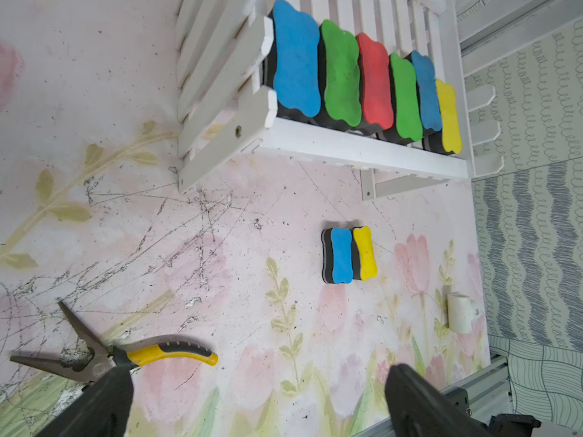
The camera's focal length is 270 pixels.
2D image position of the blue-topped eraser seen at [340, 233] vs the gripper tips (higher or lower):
Higher.
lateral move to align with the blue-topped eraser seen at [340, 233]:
Right: 11.1 centimetres.
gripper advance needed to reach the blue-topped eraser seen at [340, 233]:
26.2 centimetres.
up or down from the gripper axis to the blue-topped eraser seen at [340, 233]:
Down.
